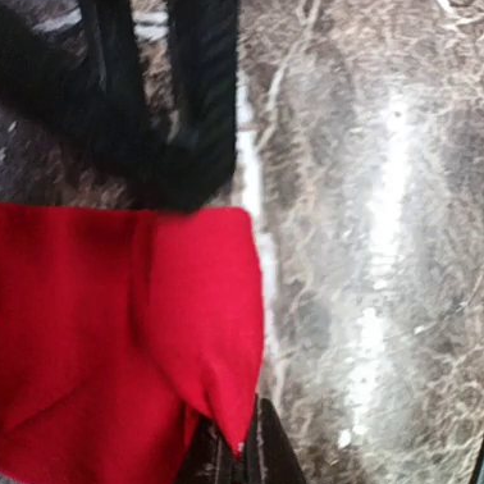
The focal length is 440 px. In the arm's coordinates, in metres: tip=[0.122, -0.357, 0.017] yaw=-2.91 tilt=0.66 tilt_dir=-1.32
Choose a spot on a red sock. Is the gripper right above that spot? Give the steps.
Red sock: pixel (50, 348)
Spot straight below the gripper: (238, 404)
Error right in the picture: about -0.048 m
Error up in the picture: about 0.013 m
Picture right, in the arm's axes = (cos(yaw), sin(yaw)) = (cos(-2.91), sin(-2.91)) = (-0.973, -0.230)
Picture up, in the arm's axes = (-sin(yaw), cos(yaw)) = (0.230, -0.973)
Move = error right * picture right + error up * picture up = -0.048 * (-0.973, -0.230) + 0.013 * (0.230, -0.973) = (0.050, -0.002) m
Target = tip + move = (0.122, -0.357) + (0.050, -0.002) = (0.172, -0.359) m
Length of the move = sqrt(0.050^2 + (-0.002)^2) = 0.050 m
Lined up (within 0.02 m)? 0.050 >= 0.02, so no
